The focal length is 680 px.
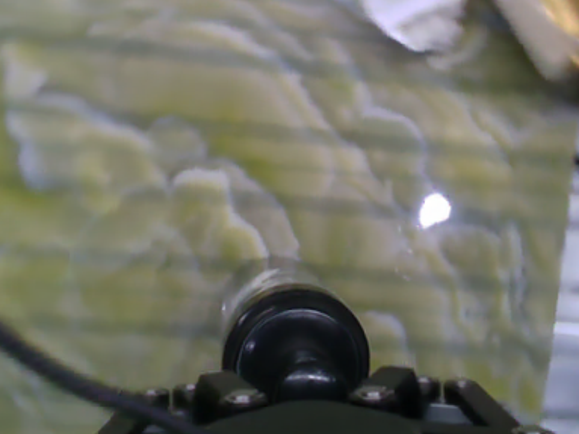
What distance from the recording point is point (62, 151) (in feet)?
1.256

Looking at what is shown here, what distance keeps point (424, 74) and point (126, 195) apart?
18.7 cm

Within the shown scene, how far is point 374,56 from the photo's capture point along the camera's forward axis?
0.397 meters

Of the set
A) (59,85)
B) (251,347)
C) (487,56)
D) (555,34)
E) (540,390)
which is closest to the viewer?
(251,347)

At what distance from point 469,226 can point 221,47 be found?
18.3 centimetres

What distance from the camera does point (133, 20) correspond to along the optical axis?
380mm

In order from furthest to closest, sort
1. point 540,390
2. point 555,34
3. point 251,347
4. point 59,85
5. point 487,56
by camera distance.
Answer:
point 540,390
point 487,56
point 59,85
point 555,34
point 251,347

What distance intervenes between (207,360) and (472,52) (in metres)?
0.241

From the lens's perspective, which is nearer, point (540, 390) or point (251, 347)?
point (251, 347)

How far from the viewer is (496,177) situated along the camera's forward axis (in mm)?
413

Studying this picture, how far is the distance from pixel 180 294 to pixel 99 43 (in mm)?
148

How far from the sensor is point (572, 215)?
0.422 m

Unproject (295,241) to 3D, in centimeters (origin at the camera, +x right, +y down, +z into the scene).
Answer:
(0.4, 1.4, 40.3)

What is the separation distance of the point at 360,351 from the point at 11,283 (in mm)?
206

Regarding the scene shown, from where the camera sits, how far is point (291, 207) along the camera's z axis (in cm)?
40.1

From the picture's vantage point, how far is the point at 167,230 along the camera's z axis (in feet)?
1.292

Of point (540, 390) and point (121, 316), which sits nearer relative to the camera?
point (121, 316)

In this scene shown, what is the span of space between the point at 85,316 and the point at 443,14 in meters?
0.265

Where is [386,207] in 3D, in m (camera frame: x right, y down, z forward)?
(0.058, -0.005, 0.407)

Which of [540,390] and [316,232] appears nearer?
[316,232]

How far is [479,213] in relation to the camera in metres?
0.415

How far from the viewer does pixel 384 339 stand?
16.37 inches

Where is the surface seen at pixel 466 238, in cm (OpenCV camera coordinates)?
(10.9, 1.3, 41.5)
